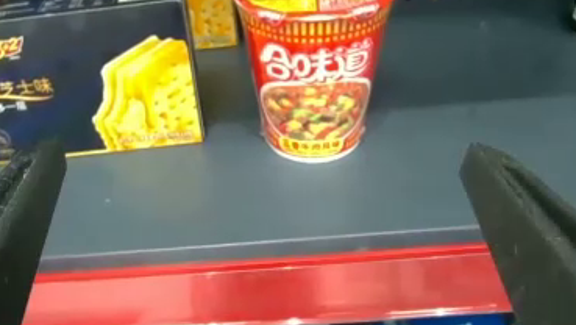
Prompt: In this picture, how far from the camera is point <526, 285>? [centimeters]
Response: 10.2 centimeters

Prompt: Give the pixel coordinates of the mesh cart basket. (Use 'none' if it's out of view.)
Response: none

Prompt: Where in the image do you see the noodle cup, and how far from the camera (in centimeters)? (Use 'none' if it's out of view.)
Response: <314, 63>, 28.3 centimeters

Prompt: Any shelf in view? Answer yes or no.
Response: yes

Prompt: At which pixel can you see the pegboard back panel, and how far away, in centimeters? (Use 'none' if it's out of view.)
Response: none

